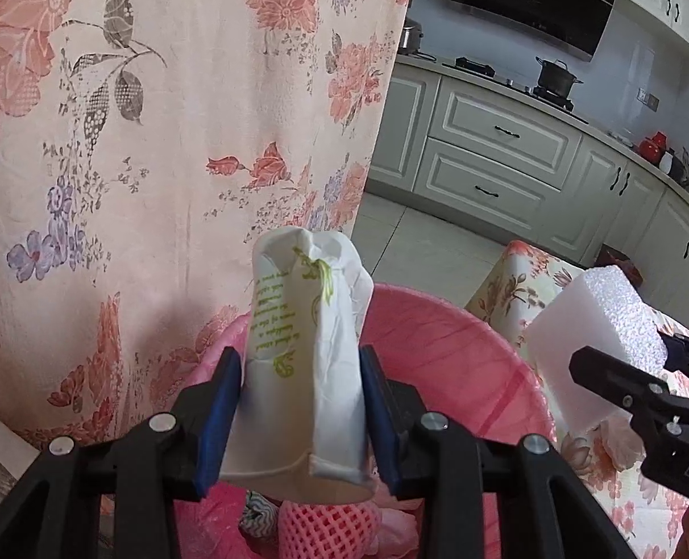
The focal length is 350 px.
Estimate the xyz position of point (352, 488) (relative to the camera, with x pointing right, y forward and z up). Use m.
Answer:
(0.004, 0.090, -0.061)

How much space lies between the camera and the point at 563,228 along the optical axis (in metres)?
1.560

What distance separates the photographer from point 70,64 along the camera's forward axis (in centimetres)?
8.9

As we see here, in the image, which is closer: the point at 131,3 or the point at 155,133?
the point at 131,3

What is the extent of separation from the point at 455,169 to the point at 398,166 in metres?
0.300

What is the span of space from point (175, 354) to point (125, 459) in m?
0.243

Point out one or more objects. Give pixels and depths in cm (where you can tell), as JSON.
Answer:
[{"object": "pink plastic bag", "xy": [460, 346], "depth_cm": 27.2}, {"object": "pink foam fruit net", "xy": [323, 538]}, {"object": "large peach floral cloth", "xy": [85, 136], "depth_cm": 11.9}]

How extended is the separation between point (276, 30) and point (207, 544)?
0.322 meters

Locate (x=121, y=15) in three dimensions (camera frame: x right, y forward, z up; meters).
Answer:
(-0.104, 0.109, 0.131)

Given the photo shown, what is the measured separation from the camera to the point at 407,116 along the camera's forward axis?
5.124 ft

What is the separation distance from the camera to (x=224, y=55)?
19.2 centimetres

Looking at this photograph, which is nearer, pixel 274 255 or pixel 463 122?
pixel 274 255

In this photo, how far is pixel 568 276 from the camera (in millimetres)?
488

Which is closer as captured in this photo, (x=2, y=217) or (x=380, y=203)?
(x=2, y=217)

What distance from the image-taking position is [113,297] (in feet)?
0.583

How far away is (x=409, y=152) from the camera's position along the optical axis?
1.669 meters

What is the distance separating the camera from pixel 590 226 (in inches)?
58.65

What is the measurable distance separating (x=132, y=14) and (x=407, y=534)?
436mm
